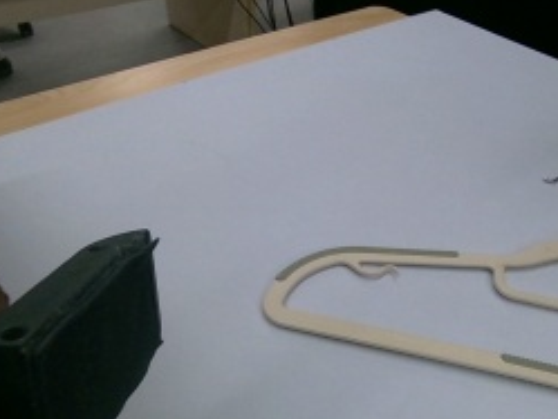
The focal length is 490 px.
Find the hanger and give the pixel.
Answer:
[426, 310]

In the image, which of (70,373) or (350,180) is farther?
(350,180)

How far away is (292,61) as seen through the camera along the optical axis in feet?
1.734

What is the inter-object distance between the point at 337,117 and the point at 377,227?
5.76 inches

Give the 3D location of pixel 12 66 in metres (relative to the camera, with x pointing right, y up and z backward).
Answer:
(-0.924, 0.499, -1.783)

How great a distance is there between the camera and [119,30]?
206.7 centimetres

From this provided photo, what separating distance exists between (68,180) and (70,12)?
1.225m

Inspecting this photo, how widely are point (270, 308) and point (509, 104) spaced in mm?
345

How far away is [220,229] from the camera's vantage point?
0.330 m

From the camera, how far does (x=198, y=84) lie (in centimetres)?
48.4

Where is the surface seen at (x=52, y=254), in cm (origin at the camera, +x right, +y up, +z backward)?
(-13.9, -2.8, -31.2)

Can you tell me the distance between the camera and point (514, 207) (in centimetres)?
35.3

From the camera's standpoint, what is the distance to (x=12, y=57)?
184.9 cm

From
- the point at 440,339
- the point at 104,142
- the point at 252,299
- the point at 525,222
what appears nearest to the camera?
the point at 440,339

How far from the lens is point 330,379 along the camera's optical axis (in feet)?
0.807

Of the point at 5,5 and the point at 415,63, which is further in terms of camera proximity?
the point at 5,5

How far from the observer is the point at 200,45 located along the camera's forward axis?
77.61 inches

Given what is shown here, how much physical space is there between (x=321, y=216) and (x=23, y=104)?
0.325 metres
